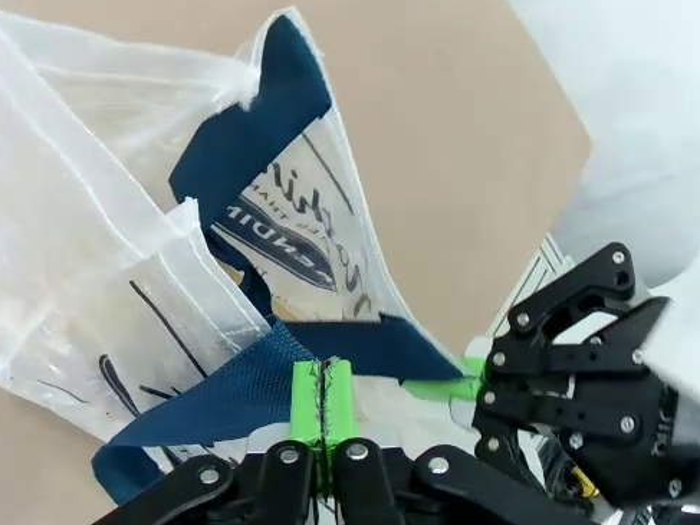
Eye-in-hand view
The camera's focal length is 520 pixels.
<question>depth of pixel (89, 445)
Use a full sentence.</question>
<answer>Measured from the camera, pixel (89, 445) is 0.360 meters away.</answer>
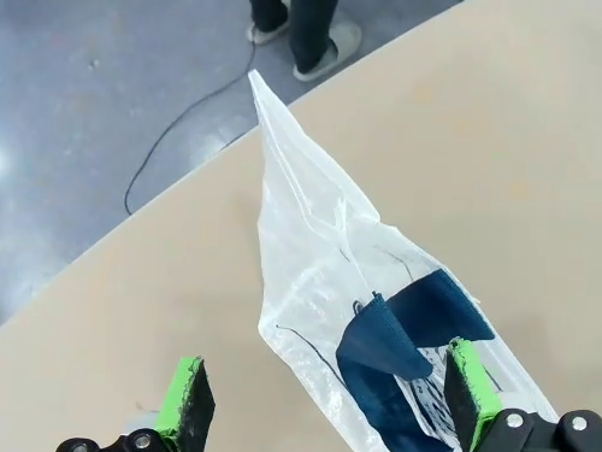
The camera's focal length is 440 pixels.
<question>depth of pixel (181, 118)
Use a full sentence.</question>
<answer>Measured from the camera, pixel (181, 118) is 1.428 meters away.</answer>
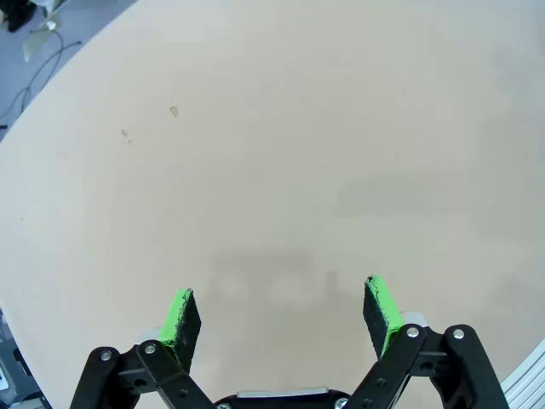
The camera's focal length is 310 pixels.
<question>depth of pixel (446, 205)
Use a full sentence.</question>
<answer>Measured from the camera, pixel (446, 205) is 0.231 meters away.</answer>
